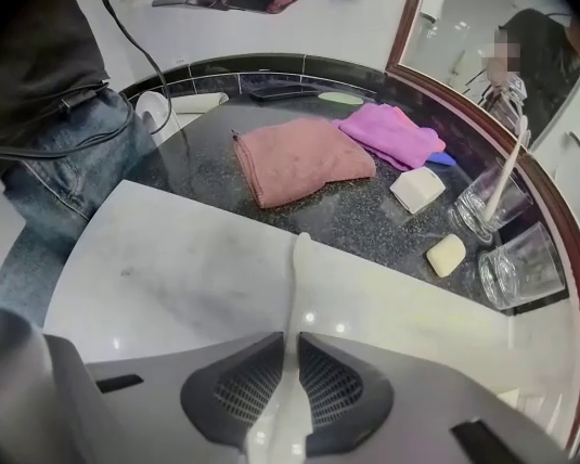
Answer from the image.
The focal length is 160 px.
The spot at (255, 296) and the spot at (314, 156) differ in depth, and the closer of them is the spot at (255, 296).
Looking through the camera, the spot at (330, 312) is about eleven centimetres away.
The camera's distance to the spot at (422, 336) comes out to ten centimetres.
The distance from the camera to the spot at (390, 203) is seventeen centimetres.
